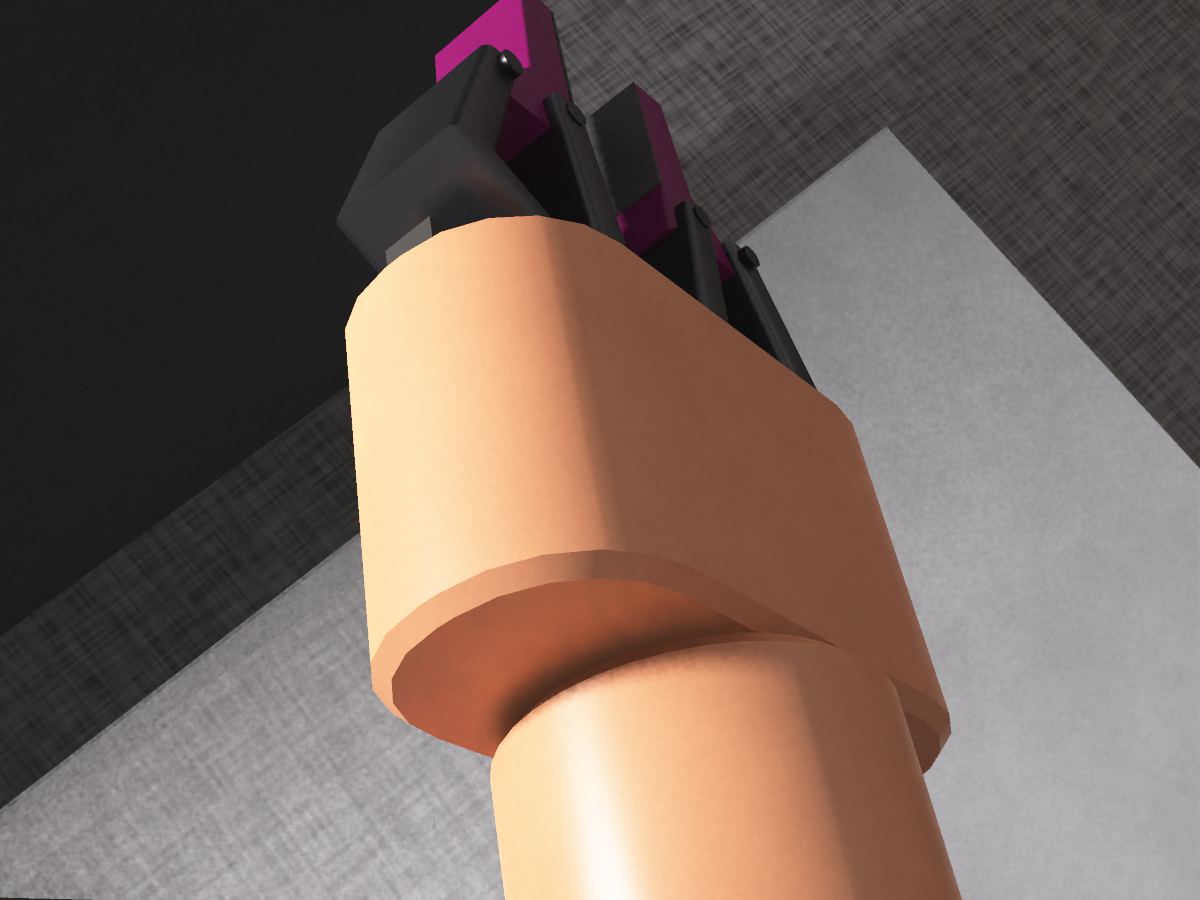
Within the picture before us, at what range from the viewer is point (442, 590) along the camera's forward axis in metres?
0.168

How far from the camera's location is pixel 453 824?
550mm

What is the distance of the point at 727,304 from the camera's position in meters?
0.273

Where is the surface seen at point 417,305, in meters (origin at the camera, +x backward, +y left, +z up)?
(-0.193, 0.023, 0.019)

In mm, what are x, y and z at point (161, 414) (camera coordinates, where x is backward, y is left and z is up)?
(-1055, 307, 25)

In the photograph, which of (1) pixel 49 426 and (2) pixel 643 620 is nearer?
(2) pixel 643 620

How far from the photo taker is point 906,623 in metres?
0.216

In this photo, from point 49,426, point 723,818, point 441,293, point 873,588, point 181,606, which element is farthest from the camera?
point 181,606

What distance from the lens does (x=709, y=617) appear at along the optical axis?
0.177 metres

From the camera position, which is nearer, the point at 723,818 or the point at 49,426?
the point at 723,818

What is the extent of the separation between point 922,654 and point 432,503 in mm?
81

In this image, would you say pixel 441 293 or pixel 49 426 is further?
pixel 49 426

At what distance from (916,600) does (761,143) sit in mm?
980

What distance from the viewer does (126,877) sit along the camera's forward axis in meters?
0.520

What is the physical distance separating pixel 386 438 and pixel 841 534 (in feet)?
0.223

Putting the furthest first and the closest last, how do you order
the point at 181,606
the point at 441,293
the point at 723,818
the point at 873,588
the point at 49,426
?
the point at 181,606
the point at 49,426
the point at 873,588
the point at 441,293
the point at 723,818

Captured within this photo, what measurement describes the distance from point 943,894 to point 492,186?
11.0 centimetres

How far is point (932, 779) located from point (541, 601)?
465mm

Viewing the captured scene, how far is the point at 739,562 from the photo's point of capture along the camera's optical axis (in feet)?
0.599

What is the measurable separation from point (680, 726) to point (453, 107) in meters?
0.096

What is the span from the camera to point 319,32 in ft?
2.467

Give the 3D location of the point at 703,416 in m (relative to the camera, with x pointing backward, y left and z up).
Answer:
(-0.197, -0.014, 0.004)

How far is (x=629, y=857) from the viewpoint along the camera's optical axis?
16.4 cm
